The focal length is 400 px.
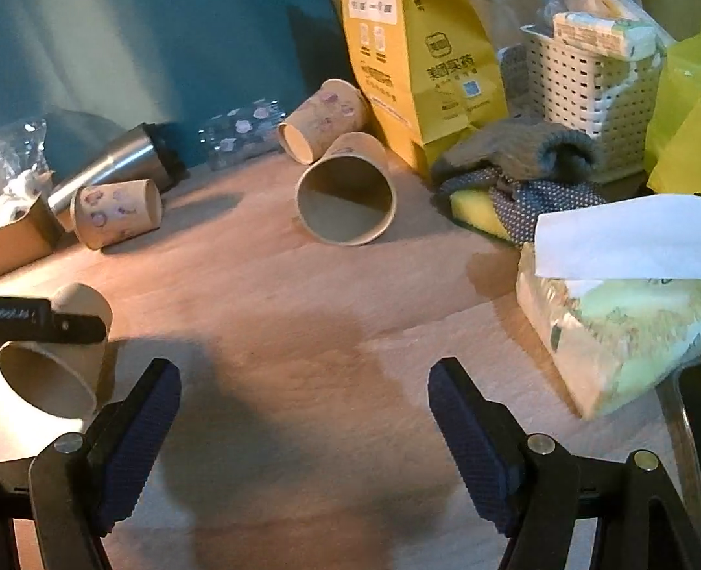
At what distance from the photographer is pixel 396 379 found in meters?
0.214

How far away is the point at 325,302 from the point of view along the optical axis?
0.267 m

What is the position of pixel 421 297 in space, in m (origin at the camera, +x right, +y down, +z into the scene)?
(0.045, 0.008, 0.251)

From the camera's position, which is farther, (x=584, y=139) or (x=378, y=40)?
(x=378, y=40)

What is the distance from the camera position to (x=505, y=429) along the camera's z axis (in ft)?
0.276

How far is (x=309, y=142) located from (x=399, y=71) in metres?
0.135

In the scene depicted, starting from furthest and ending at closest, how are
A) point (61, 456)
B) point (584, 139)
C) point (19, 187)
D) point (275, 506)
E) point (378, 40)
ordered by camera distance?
point (19, 187) > point (378, 40) > point (584, 139) > point (275, 506) > point (61, 456)

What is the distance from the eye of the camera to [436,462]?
0.175 m

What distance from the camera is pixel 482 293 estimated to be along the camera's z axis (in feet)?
0.793

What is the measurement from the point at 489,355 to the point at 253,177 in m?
0.320

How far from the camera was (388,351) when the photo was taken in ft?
0.749

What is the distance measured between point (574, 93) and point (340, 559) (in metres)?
0.325

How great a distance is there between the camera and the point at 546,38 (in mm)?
239

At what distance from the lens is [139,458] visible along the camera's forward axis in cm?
8.0

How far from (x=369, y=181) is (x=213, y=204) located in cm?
18.1

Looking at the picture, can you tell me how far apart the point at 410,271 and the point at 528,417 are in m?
0.128

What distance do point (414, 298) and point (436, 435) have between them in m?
0.093

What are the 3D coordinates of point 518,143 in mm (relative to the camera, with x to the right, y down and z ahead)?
(108, -86, 226)

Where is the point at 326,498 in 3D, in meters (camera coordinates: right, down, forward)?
(-0.009, 0.103, 0.173)

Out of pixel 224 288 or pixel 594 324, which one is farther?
pixel 224 288

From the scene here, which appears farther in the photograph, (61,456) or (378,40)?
(378,40)

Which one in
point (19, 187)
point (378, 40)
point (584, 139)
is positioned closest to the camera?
point (584, 139)

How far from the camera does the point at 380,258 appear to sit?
28.6 centimetres
